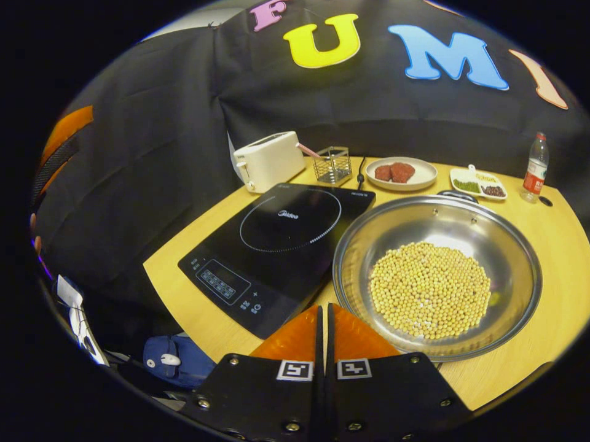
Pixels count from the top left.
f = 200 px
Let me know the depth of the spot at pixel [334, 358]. 0.070 metres
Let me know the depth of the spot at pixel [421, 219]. 0.274 metres
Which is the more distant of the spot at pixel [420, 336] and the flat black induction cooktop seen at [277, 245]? The flat black induction cooktop seen at [277, 245]
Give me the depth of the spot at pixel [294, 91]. 0.643 metres
